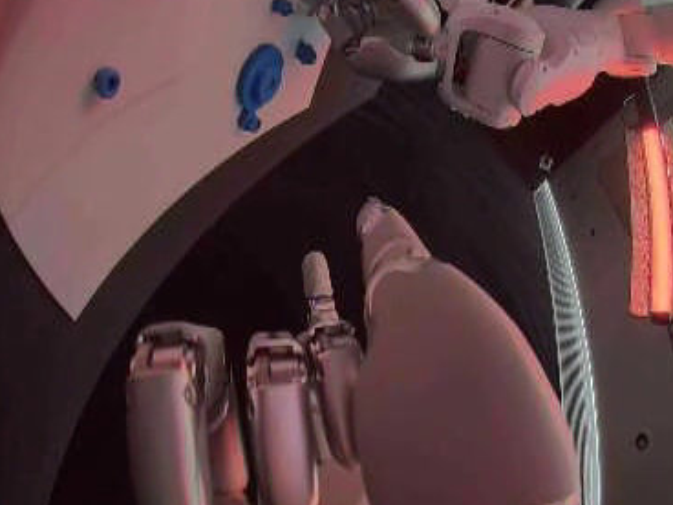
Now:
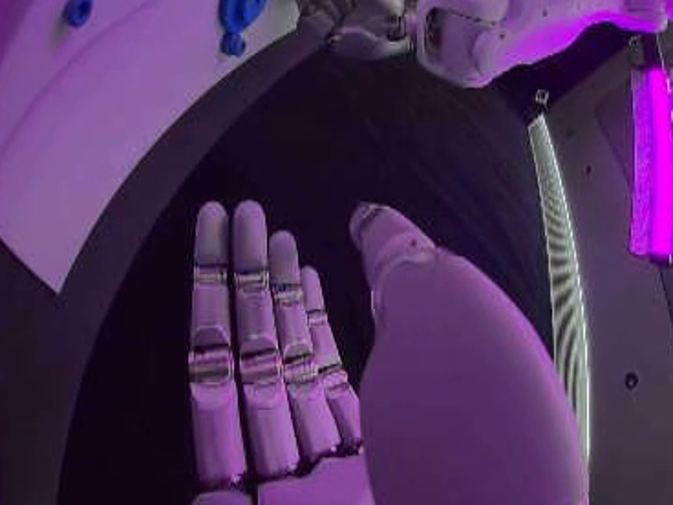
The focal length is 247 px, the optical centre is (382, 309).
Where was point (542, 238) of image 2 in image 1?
[549, 307]
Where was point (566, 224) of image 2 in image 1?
[572, 288]
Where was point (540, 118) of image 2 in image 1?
[544, 184]
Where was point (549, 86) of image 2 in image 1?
[552, 153]
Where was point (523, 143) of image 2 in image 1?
[529, 210]
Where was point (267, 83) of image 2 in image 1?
[281, 155]
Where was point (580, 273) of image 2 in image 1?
[587, 335]
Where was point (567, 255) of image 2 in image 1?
[574, 321]
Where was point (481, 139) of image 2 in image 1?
[488, 210]
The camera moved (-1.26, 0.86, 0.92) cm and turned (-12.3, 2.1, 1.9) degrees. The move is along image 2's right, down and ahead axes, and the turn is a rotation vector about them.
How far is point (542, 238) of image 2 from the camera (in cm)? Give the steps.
Match in image 1: (549, 307)
Lens distortion: too large to triangulate
Estimated depth: about 153.7 cm
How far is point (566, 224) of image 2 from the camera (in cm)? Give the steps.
Match in image 1: (572, 288)
Lens distortion: too large to triangulate
Estimated depth: about 151.6 cm
